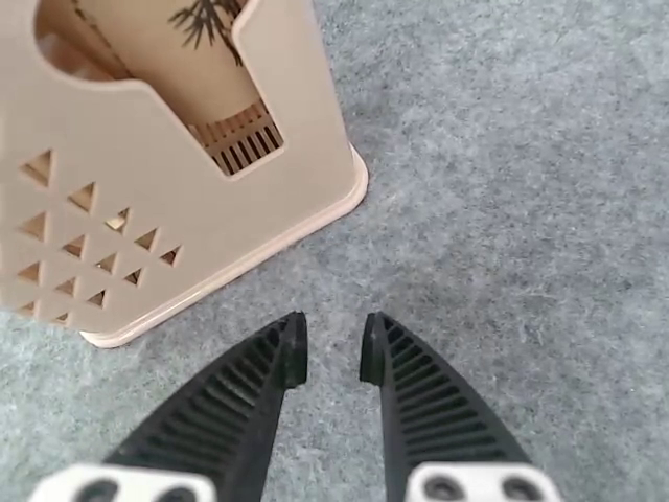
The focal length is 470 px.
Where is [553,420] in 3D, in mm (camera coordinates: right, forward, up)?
(70, 158, -57)

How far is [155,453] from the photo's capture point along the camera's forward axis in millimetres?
77

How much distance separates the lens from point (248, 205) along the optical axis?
0.173 m

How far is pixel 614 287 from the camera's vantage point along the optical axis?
17.0 centimetres

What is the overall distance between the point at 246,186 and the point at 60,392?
4.87 inches

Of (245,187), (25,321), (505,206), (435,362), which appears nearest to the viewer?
(435,362)

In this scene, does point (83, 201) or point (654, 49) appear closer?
point (83, 201)

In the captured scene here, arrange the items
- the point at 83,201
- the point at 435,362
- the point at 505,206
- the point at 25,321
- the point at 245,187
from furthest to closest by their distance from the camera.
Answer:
1. the point at 25,321
2. the point at 505,206
3. the point at 245,187
4. the point at 83,201
5. the point at 435,362

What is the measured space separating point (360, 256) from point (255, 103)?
78mm

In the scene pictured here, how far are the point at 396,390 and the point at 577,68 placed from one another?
0.594 feet

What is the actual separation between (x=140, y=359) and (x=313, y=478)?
88 millimetres

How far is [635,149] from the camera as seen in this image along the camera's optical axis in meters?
0.188

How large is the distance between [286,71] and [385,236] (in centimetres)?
8.5

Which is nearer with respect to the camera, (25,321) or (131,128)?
(131,128)

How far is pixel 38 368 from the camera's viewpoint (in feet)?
0.675

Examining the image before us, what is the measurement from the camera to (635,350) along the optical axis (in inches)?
6.35

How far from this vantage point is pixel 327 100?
0.151m

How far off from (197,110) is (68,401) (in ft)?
0.460

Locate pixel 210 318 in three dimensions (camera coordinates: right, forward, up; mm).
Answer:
(-56, 198, -28)

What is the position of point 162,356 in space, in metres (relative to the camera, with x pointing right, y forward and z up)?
(-0.075, 0.196, -0.043)

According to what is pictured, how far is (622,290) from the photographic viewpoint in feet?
0.556

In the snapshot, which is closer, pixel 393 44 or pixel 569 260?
pixel 569 260

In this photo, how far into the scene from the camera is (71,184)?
0.408 ft
